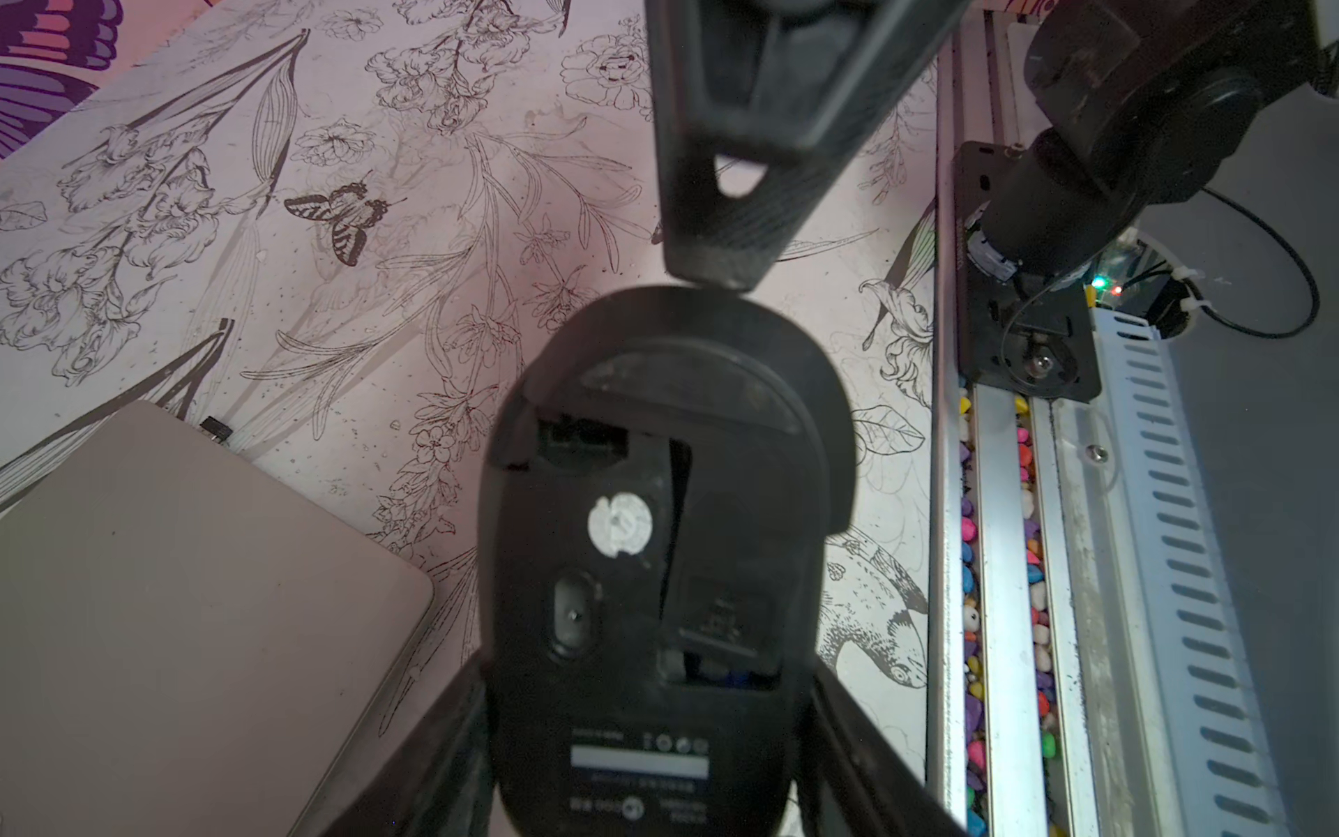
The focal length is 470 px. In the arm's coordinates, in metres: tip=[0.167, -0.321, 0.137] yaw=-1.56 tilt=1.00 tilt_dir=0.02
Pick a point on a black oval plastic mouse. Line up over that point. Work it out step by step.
Black oval plastic mouse: at (660, 552)
Spot straight below the gripper: (648, 676)
Offset right in the picture ~ 0.002 m
Offset up in the picture ~ 0.015 m
Picture right, in the arm's axes = (cos(yaw), sin(yaw)) = (cos(-1.56), sin(-1.56)) = (0.011, -1.000)
Picture up, in the arm's axes = (-sin(yaw), cos(yaw)) = (1.000, 0.011)
Move = offset right * picture right + offset up * picture up = 0.002 * (0.011, -1.000) + 0.015 * (1.000, 0.011) = (0.015, -0.002) m
New position = tip + move = (0.167, -0.321) + (0.015, -0.002) = (0.182, -0.323) m
Length of the move = sqrt(0.015**2 + (-0.002)**2) = 0.015 m
Lined up to begin with (within 0.02 m)? 0.015 < 0.02, so yes
